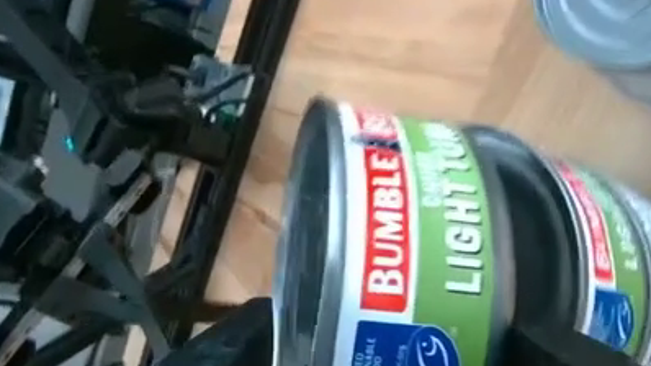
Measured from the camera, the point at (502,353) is 0.090 m away.
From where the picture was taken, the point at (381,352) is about 0.087 m away.
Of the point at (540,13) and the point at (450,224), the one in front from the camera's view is the point at (450,224).
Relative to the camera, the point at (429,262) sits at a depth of 0.090 m.
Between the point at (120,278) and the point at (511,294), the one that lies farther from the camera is the point at (120,278).
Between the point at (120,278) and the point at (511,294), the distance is 0.326 m.
